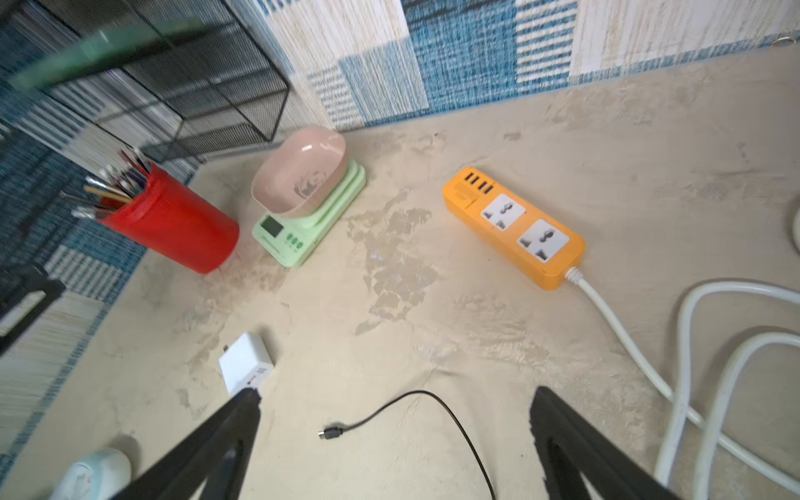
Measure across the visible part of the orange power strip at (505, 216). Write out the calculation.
True span ≈ 16.2 cm
Opposite edges: (455, 175), (569, 268)
Span in pixels = √((569 − 455)² + (268 − 175)²) = 147 px
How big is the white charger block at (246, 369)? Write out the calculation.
True span ≈ 5.9 cm
Opposite edges: (234, 342), (255, 387)
Span in pixels = √((255 − 234)² + (387 − 342)²) = 50 px
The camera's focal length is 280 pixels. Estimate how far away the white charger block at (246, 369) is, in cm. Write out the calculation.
Depth = focal length × true span ÷ span in pixels = 280 × 5.9 ÷ 50 = 33.0 cm
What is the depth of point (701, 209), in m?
0.266
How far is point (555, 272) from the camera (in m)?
0.257
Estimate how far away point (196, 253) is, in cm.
46.2
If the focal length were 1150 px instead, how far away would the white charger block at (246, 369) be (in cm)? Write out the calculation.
Depth = focal length × true span ÷ span in pixels = 1150 × 5.9 ÷ 50 = 135.7 cm
